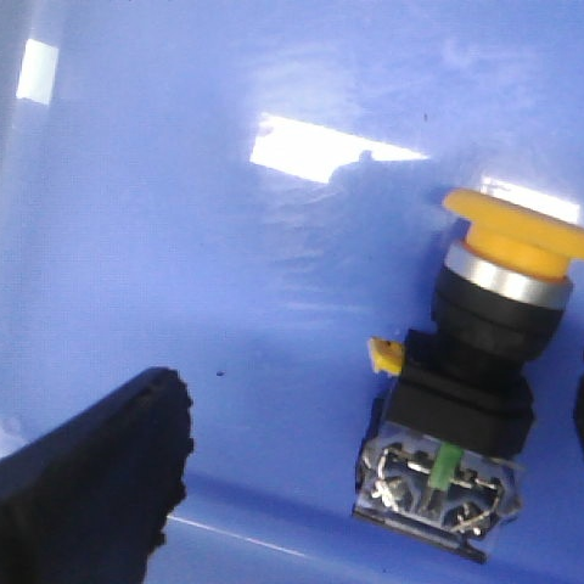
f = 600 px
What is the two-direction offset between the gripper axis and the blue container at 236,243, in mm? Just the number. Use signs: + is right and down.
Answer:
-38, -22
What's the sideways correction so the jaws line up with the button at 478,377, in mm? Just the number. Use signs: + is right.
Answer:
+22
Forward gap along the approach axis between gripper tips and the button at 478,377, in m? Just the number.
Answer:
0.020
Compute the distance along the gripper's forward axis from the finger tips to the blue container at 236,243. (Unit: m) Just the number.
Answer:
0.055
